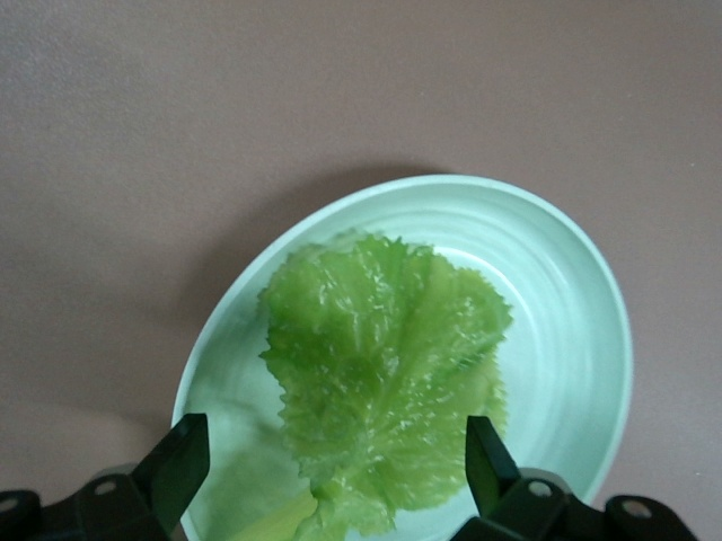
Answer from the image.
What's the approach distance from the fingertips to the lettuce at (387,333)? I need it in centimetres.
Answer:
around 0.7 cm
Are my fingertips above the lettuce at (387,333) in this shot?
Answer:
no
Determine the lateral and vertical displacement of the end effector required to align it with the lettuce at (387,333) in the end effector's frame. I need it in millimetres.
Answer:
right by 19 mm; up by 40 mm
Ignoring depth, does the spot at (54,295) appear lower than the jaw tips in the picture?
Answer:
no
